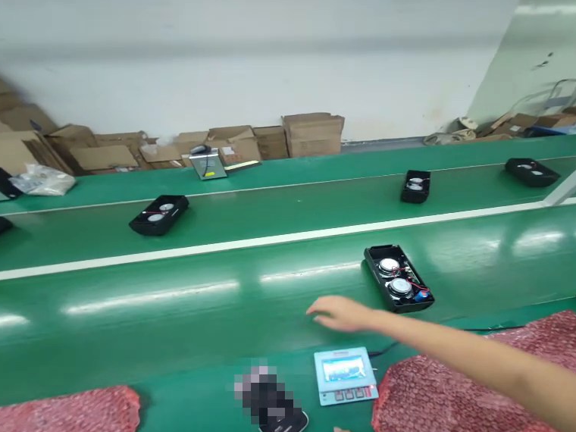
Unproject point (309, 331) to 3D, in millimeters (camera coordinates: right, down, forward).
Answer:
(52, 369, 542)

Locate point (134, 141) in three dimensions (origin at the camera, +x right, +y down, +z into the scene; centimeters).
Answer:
(-178.3, -114.6, 324.8)

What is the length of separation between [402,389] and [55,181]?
1730mm

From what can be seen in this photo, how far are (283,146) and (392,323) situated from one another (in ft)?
10.204

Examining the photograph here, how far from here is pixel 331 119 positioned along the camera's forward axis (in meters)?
2.778

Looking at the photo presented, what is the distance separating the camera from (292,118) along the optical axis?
2722 millimetres

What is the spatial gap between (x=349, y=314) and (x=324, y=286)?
235 millimetres

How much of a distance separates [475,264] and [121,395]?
914 mm

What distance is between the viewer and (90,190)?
1367mm

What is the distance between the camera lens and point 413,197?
897mm

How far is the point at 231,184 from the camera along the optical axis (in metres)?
1.244

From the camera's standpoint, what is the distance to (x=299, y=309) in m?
0.589

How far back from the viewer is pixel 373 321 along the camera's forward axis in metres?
0.375

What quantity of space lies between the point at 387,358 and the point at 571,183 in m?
1.021

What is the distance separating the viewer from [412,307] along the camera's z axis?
1.666 ft

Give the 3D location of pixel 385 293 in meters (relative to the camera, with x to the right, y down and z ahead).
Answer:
(0.236, 0.248, 0.537)

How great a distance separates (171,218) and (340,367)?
806 mm

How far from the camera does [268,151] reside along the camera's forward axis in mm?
3306
